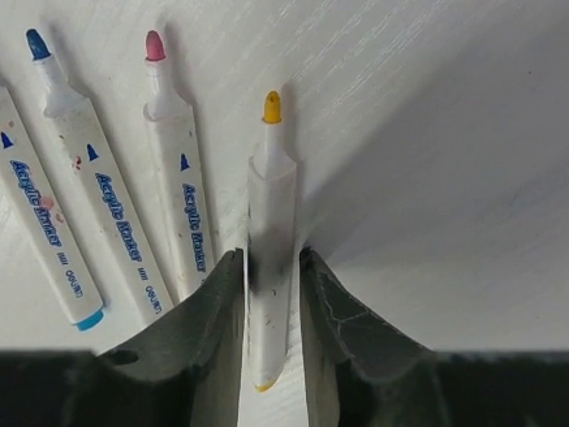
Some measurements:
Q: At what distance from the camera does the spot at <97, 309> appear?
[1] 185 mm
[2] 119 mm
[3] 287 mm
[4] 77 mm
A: 1
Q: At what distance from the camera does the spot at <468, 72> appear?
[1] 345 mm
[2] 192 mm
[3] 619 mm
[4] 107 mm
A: 4
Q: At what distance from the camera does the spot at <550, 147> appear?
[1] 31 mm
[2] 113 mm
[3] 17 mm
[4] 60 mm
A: 2
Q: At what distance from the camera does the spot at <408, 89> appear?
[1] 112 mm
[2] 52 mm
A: 1
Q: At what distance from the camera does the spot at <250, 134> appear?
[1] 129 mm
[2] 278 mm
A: 1
